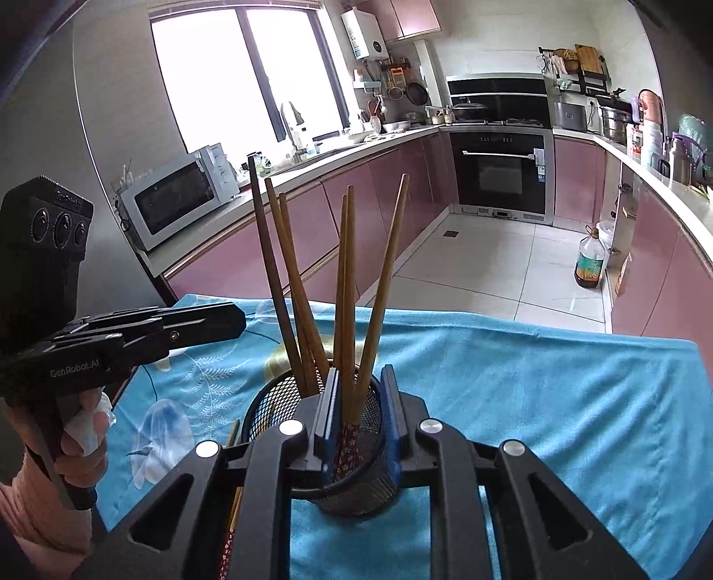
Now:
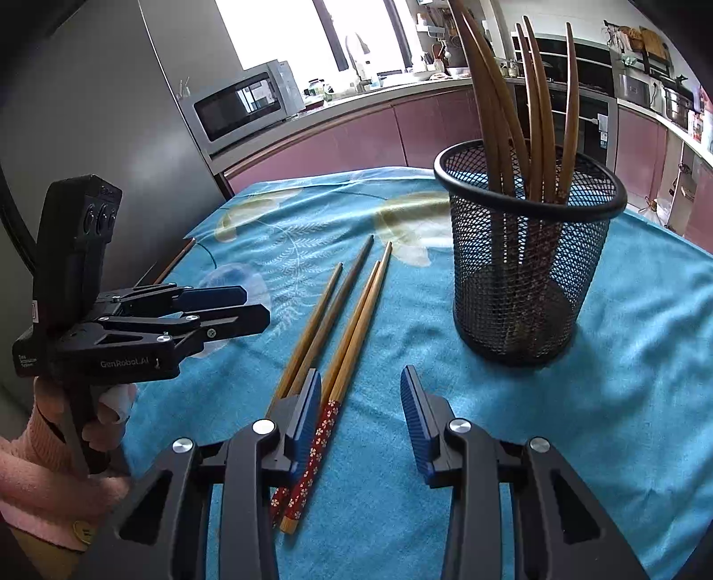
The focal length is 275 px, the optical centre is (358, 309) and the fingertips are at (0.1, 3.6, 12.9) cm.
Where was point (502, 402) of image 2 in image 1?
[331, 542]
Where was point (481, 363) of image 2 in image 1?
[319, 512]
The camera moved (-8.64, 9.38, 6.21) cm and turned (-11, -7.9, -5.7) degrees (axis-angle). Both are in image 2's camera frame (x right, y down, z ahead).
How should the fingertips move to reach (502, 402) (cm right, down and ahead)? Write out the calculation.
Match in image 1: (331, 542)
Lens distortion: too large to triangulate
Depth ~ 12.1 cm
Right of the camera ~ 7.4 cm
Down from the camera ~ 4.8 cm
Offset = (right, down, depth) - fingertips = (7.4, 4.8, 12.1) - (0.1, 3.6, 12.9) = (7.3, 1.2, -0.8) cm
Would closing now pinch that exact spot? no
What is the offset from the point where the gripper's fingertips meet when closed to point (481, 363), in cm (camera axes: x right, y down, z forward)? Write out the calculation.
Match in image 1: (319, 512)
Lens distortion: too large to triangulate
Depth ~ 14.0 cm
Right of the camera ~ 6.9 cm
Down from the camera ~ 3.1 cm
Offset = (right, down, depth) - fingertips = (6.9, 3.1, 14.0) - (0.1, 3.6, 12.9) = (6.8, -0.5, 1.1) cm
Would closing now pinch that exact spot? no
